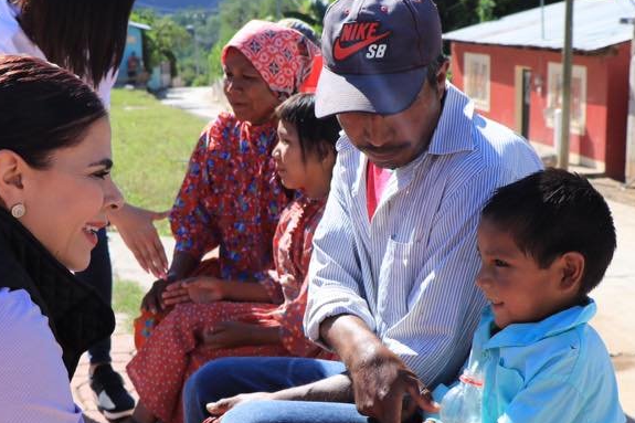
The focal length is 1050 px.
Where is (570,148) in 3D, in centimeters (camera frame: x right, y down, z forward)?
(487, -121, 2032)

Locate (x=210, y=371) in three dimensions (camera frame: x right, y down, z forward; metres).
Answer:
(-0.30, 0.45, 2.91)

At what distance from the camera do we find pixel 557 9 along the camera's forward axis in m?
23.9

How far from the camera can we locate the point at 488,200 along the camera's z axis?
2.44 meters

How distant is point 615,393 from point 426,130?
0.78m

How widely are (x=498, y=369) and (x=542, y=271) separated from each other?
0.73 ft

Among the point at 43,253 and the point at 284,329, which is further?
the point at 284,329

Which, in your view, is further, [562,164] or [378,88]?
[562,164]

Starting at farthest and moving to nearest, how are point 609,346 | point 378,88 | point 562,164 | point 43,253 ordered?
point 562,164 > point 609,346 > point 378,88 > point 43,253

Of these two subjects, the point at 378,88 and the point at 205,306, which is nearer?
the point at 378,88

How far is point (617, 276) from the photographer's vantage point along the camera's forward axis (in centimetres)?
953

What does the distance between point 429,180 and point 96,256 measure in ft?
6.74

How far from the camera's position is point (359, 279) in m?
2.78

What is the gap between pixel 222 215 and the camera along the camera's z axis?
13.2ft

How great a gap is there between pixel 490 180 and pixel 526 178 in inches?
10.9

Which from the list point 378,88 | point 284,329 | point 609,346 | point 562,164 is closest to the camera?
point 378,88

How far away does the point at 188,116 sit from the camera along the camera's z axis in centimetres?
2608

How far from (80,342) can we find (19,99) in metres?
0.52

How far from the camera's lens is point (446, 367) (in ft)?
8.10

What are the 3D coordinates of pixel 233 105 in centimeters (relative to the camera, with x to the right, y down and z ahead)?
(-32, -40, 395)

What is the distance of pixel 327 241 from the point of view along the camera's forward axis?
9.39 ft

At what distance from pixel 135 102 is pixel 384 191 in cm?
3126

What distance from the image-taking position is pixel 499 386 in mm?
2147
